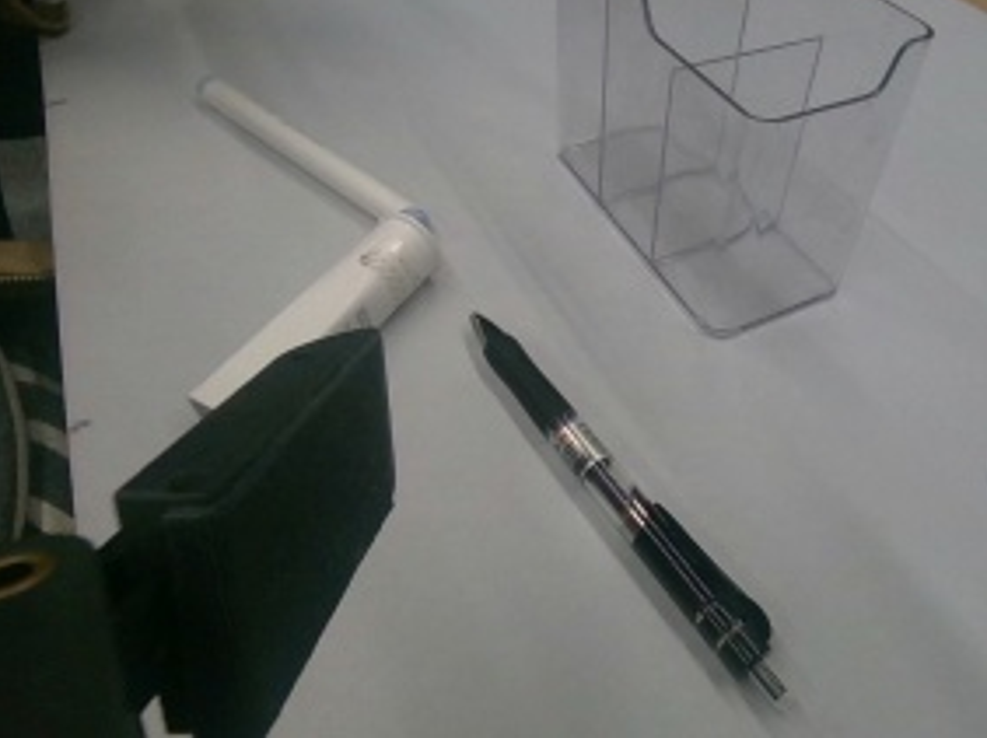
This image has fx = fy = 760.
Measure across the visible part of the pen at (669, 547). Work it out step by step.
True size ≈ 14.3 cm
Endpoints: (481, 315), (785, 689)
Apparent size = sqrt((785 - 481)^2 + (689 - 315)^2) = 482 px
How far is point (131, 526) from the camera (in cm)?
6.0
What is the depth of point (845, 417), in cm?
24.5
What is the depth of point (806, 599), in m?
0.201
